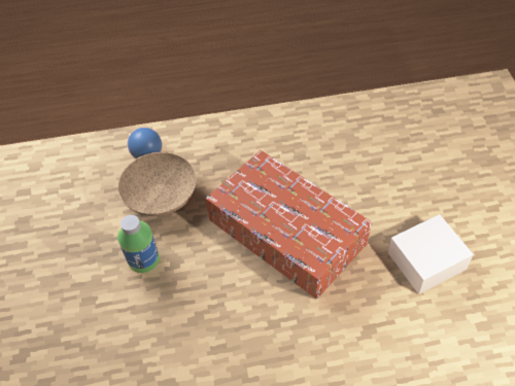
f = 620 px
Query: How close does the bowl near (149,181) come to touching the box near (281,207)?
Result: 0.04 metres
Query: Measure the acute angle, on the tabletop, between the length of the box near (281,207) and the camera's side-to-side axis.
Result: 42°
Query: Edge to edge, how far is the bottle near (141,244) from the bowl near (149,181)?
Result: 0.04 metres
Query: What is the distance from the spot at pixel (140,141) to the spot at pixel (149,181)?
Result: 0.08 metres
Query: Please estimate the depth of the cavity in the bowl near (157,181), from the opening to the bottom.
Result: 0.04 metres
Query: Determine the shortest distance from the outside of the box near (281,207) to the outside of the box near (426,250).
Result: 0.04 metres
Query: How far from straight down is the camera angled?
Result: 37°
